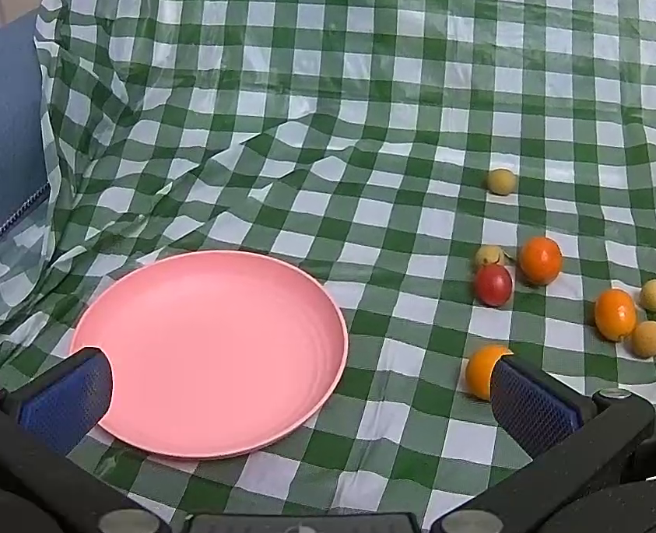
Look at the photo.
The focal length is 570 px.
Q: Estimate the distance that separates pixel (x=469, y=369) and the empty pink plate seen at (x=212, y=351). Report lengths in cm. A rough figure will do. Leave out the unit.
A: 18
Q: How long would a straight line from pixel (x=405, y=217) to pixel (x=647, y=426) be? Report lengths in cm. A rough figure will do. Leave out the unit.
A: 48
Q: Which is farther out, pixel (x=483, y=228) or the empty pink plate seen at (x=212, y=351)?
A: pixel (x=483, y=228)
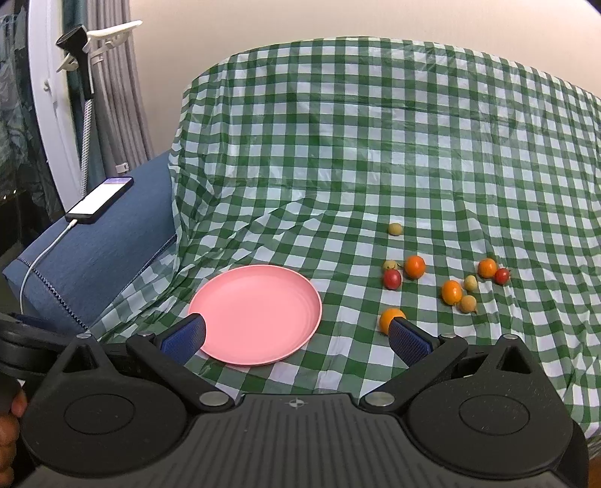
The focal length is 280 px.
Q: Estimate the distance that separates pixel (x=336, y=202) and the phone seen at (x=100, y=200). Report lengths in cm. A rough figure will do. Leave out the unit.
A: 52
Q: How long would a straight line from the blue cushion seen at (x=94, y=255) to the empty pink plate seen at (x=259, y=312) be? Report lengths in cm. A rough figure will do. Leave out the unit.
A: 28
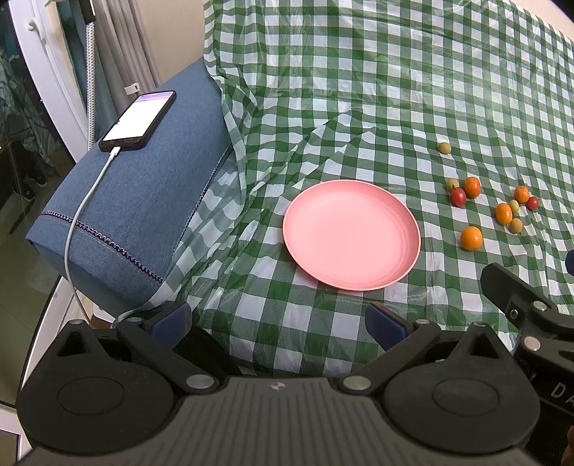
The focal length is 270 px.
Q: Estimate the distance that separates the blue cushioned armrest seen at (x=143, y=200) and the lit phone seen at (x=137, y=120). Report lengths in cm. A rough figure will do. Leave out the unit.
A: 14
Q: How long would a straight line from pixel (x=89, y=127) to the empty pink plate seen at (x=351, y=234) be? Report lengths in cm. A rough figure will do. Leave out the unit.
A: 74
